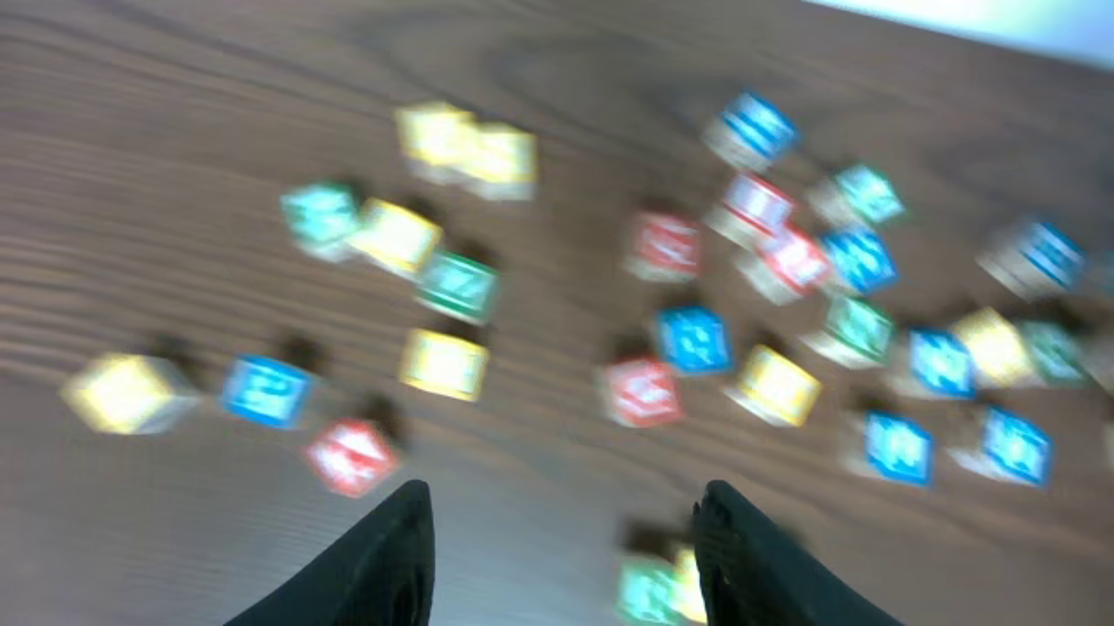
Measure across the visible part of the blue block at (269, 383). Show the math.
True size: about 3.1 cm
Edge pixels: (256, 420), (278, 362)
Apparent size = sqrt((278 - 256)^2 + (420 - 362)^2) = 62 px
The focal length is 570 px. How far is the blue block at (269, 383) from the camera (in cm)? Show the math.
Distance from the camera = focal length * true size / apparent size = 570 * 3.1 / 62 = 28.5 cm
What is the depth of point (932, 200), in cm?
38.2
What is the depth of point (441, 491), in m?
0.319
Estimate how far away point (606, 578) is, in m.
0.319
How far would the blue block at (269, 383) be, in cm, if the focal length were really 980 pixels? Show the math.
Distance from the camera = focal length * true size / apparent size = 980 * 3.1 / 62 = 49.0 cm
